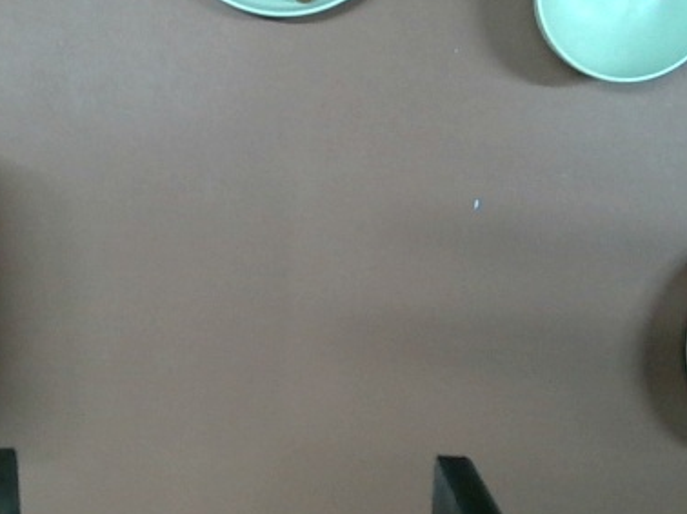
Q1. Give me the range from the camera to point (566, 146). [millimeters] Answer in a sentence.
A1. Along the camera's viewing axis, point (566, 146) is 589 millimeters out.

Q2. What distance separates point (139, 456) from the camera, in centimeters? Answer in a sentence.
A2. Relative to the camera, point (139, 456) sits at a depth of 61.3 centimeters.

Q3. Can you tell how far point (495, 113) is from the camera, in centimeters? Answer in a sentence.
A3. Seen from the camera, point (495, 113) lies at a depth of 58.1 centimeters.

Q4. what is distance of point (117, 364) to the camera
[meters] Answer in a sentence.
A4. Point (117, 364) sits 0.598 meters from the camera.

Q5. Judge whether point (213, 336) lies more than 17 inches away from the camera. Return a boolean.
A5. true

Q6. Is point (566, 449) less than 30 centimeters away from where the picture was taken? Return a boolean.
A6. false

